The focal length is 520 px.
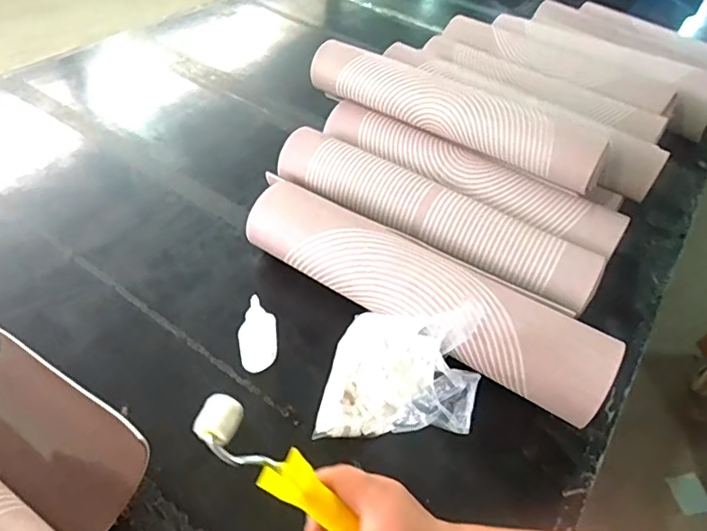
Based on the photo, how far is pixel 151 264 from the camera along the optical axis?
744 mm

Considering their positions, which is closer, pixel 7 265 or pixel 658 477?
pixel 7 265

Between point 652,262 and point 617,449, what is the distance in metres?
1.07

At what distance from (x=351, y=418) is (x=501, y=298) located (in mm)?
224

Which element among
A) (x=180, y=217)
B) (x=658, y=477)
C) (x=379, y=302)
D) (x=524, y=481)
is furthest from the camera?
(x=658, y=477)

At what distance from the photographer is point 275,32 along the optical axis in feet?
4.61

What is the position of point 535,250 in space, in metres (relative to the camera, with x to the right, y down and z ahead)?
(0.240, -0.020, 0.687)

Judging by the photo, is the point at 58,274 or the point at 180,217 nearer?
the point at 58,274

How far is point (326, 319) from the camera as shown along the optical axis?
2.254ft

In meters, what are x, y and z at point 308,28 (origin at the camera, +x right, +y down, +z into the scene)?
(-0.125, -0.668, 1.472)

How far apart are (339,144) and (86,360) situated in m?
0.46

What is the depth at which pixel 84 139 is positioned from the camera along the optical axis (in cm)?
91.7

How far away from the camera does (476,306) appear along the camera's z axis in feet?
1.96

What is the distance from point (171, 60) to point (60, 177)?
1.489 ft

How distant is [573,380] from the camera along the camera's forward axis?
0.55 m

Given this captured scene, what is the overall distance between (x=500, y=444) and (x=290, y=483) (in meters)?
0.28

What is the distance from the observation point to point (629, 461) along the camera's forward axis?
5.371 ft

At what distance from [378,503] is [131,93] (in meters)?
0.98

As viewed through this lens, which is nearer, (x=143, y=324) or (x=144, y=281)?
(x=143, y=324)

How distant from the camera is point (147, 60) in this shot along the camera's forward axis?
1165 millimetres

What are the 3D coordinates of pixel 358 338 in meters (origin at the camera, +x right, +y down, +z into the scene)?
(0.006, 0.088, 0.628)

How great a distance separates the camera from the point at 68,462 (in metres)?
0.52

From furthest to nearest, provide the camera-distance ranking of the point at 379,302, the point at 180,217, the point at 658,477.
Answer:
the point at 658,477 → the point at 180,217 → the point at 379,302
